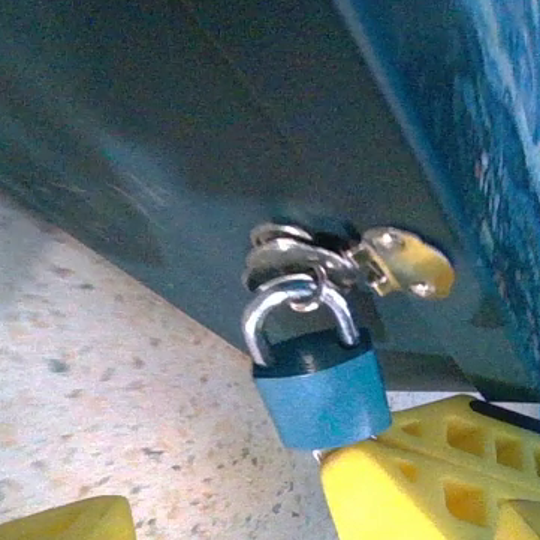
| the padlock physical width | 2.4 cm. |
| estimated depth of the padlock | 11.3 cm. |
